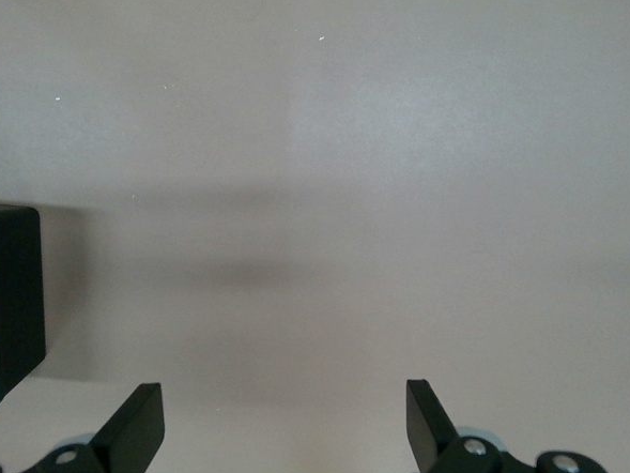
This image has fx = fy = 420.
Determine whether the box at (15, 301) is positioned at a distance of less than 97cm from the camera. True or false? -> true
Can you tell how far the spot at pixel (451, 379) is from the camera (cm)? Just the number. -> 56.5
What distance separates the spot at pixel (283, 32) from the camera (cm)? Just the number. -> 49.1
What is the depth value of the spot at pixel (31, 324) (cm)? Just the number. -> 54.2
Does the spot at pixel (15, 402) or the spot at pixel (343, 148) sit farther from the camera? -> spot at pixel (15, 402)
